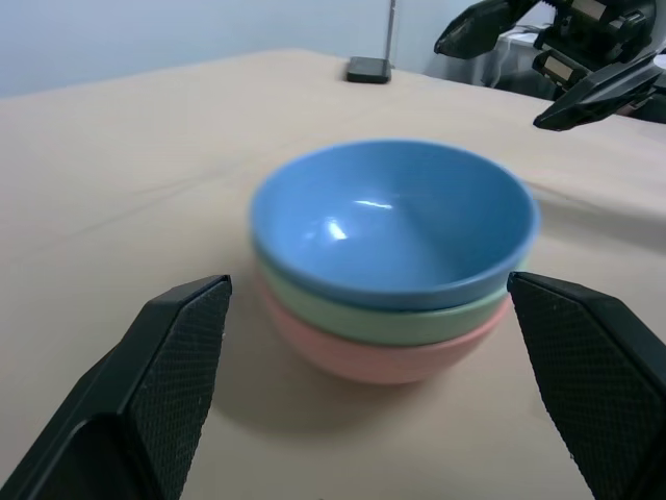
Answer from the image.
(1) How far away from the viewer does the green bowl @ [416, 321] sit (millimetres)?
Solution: 156 millimetres or so.
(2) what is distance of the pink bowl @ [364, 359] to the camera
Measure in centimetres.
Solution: Roughly 17.2 centimetres.
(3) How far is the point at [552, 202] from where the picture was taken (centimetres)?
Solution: I'd estimate 39.7 centimetres.
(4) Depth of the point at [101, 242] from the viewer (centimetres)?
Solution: Approximately 31.0 centimetres.
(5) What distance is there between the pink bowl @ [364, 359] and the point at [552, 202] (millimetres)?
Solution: Around 315 millimetres.
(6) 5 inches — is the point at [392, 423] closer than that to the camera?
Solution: No
